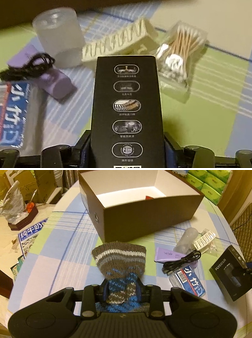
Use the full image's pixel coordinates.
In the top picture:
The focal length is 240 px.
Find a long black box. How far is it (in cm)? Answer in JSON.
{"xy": [125, 113], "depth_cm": 12.4}
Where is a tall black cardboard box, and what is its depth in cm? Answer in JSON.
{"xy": [127, 130], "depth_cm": 11.8}
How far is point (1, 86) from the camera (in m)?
0.253
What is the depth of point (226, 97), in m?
0.258
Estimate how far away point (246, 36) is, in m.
0.300
